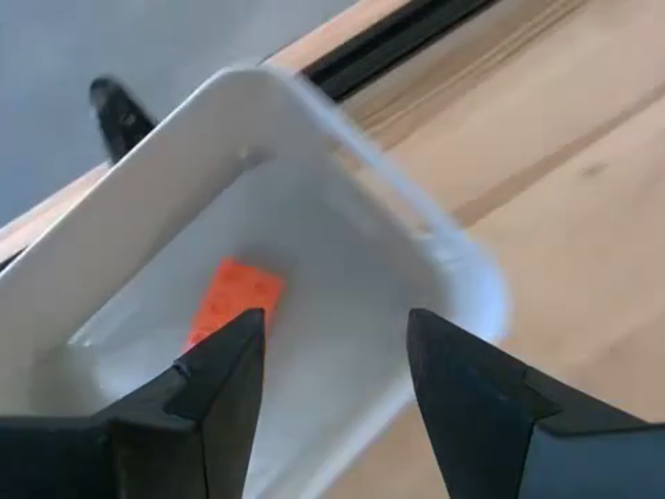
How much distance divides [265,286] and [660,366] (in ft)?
0.661

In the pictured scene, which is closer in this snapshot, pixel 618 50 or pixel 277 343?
pixel 277 343

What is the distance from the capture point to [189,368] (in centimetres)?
7.1

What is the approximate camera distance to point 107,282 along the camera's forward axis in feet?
0.697

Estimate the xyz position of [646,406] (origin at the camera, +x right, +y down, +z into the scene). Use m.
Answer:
(0.155, 0.078, 0.230)

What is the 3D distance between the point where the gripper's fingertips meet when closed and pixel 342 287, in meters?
0.124

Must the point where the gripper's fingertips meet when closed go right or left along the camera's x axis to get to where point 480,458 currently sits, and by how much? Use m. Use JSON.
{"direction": "right", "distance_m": 0.022}

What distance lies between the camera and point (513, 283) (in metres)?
0.237

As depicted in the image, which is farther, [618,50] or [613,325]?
[618,50]

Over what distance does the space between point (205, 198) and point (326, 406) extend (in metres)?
0.122

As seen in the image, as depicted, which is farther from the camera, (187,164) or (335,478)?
(335,478)

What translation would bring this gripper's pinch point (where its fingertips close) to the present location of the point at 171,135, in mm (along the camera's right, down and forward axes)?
(-65, -64, 58)

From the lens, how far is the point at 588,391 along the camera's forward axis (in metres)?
0.231

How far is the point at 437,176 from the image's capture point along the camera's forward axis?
24.4 centimetres

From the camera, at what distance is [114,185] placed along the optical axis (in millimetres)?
163

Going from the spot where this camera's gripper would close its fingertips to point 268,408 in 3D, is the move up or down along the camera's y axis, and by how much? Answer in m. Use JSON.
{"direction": "down", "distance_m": 0.060}

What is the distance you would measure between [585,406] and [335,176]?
0.161m

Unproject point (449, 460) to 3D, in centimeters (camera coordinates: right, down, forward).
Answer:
(2.2, 4.1, 8.7)

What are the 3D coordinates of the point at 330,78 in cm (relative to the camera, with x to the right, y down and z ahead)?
(-0.2, -8.8, 23.2)

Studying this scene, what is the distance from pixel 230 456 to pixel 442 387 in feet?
0.140

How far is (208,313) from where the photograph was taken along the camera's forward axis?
0.221m

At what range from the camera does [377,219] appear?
0.725ft

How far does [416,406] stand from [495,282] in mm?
99

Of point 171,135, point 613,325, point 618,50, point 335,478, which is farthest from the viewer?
point 618,50

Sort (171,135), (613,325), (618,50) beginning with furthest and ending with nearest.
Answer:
(618,50) → (613,325) → (171,135)

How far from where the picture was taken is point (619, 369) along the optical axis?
232 millimetres

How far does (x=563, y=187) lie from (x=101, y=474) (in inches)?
10.16
